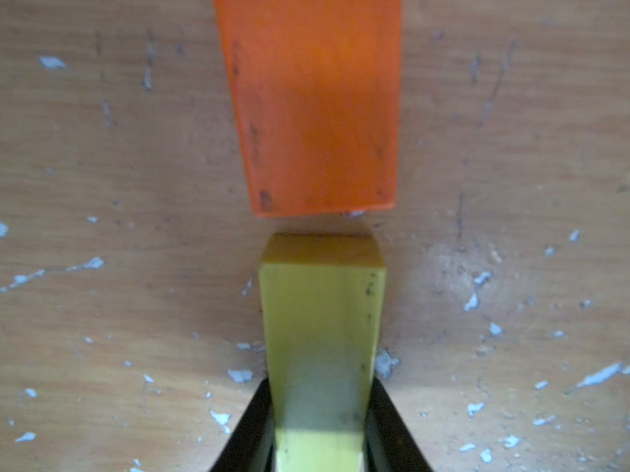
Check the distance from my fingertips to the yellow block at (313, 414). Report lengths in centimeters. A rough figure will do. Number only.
2
